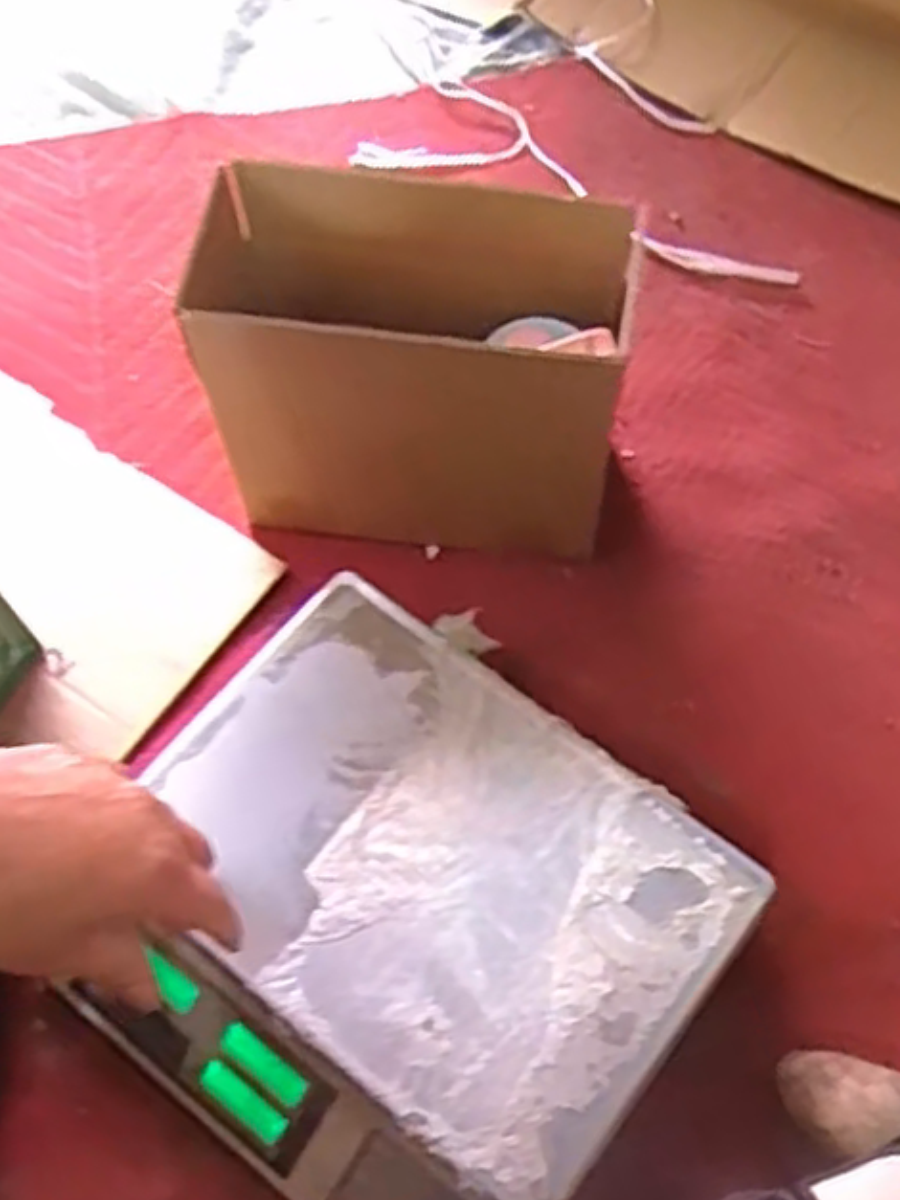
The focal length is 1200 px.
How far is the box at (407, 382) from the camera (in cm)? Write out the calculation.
Endpoints: (176, 320), (632, 320)
True size ≈ 31.5 cm
Size in pixels = 632 - 176 = 456 px
Distance = focal length · true size / size in pixels = 1200 · 31.5 / 456 = 82.9 cm
